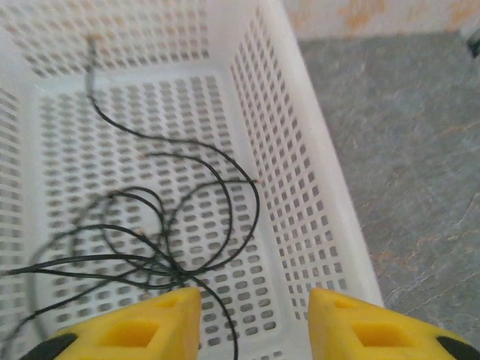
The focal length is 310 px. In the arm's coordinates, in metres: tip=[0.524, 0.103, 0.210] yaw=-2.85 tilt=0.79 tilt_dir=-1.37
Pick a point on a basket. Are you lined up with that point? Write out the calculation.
Basket: pixel (211, 71)
Spot straight below the gripper: (236, 297)
Error right in the picture: about -0.031 m
Error up in the picture: about 0.223 m
Picture right, in the arm's axes = (cos(yaw), sin(yaw)) = (cos(-2.85), sin(-2.85)) = (-0.958, -0.287)
Picture up, in the arm's axes = (-sin(yaw), cos(yaw)) = (0.287, -0.958)
Move = error right * picture right + error up * picture up = -0.031 * (-0.958, -0.287) + 0.223 * (0.287, -0.958) = (0.094, -0.205) m
Goal = tip + move = (0.524, 0.103) + (0.094, -0.205) = (0.618, -0.102) m
Length of the move = sqrt(0.094^2 + (-0.205)^2) = 0.226 m
Lined up (within 0.02 m)? 0.226 >= 0.02, so no
